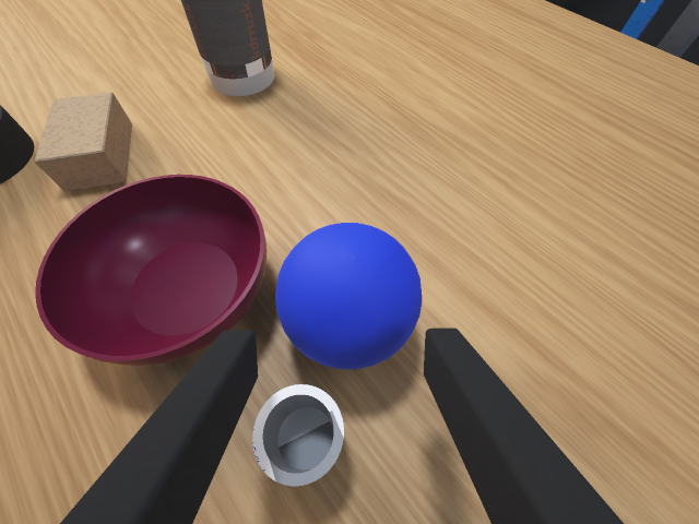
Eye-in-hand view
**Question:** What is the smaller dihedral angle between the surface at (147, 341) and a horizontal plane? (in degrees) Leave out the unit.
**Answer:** 38

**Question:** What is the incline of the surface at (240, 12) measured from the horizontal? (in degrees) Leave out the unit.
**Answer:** 90

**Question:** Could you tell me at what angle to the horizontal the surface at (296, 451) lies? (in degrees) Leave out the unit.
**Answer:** 0

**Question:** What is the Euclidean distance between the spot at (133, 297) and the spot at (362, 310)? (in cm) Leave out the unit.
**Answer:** 14

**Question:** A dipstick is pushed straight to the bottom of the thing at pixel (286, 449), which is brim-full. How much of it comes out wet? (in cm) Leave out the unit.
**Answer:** 3

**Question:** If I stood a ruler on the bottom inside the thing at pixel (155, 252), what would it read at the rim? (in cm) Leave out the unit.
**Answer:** 3

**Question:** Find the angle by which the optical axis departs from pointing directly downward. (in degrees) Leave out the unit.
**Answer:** 31

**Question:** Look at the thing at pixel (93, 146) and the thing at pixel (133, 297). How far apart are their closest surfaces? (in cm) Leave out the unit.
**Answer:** 5

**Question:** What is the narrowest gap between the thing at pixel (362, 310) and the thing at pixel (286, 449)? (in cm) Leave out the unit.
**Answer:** 1

